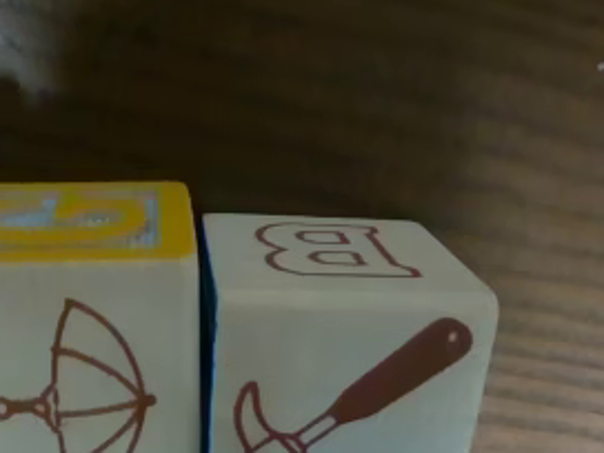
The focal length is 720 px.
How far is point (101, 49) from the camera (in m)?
0.088
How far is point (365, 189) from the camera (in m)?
0.101
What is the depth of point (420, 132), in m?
0.099
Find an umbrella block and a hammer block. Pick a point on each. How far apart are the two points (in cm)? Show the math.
Umbrella block: at (34, 280), depth ≈ 6.7 cm
Hammer block: at (351, 311), depth ≈ 7.4 cm
Gap in the image plane ≈ 3.0 cm
Depth gap = 7.4 - 6.7 = 0.7 cm
Distance = √(gap in the image plane² + depth gap²) = √(3.0² + 0.7²) = 3.1 cm
